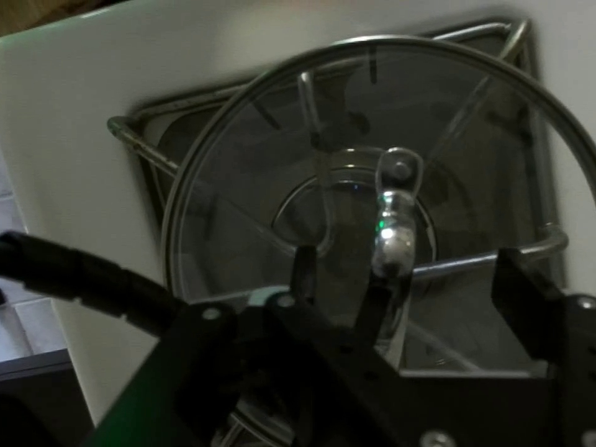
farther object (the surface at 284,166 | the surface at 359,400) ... surface at 284,166
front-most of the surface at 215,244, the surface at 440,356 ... surface at 440,356
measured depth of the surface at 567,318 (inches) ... 4.3
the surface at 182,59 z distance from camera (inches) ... 9.7
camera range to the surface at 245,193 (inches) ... 10.2
